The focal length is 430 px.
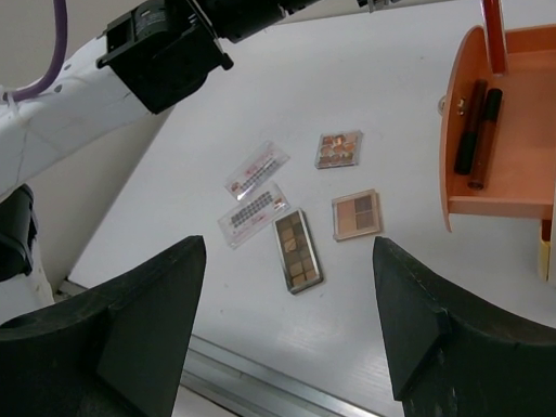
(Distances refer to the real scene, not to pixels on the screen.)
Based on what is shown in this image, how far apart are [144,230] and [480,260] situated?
0.601 m

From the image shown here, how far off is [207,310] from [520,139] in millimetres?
490

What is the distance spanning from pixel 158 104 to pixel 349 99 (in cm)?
47.6

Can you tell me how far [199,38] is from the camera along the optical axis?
11.86 inches

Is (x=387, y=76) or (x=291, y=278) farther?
(x=387, y=76)

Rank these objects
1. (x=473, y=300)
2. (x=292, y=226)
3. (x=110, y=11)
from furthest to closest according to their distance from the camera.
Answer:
(x=110, y=11) > (x=292, y=226) > (x=473, y=300)

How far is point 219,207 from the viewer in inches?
29.95

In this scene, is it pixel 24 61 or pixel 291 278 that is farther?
pixel 24 61

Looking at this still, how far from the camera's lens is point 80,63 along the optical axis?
1.068ft

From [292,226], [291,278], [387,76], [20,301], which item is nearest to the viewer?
[20,301]

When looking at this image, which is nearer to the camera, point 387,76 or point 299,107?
point 387,76

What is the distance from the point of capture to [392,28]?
2.584ft

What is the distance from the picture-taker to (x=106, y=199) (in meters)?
0.973

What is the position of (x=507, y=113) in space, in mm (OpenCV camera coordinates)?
(208, -86, 368)

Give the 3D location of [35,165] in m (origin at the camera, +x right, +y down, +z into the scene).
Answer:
(-0.197, -0.036, 0.354)

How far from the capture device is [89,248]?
89.1 centimetres

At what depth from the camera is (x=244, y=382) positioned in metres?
0.573

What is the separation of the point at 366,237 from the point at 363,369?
6.83 inches

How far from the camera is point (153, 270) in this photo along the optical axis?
0.363 ft

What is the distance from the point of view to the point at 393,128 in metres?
0.660

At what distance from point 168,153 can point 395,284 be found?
34.17 inches

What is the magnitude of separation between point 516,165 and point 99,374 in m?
0.357

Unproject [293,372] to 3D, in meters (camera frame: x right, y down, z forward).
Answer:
(0.020, 0.206, 0.543)
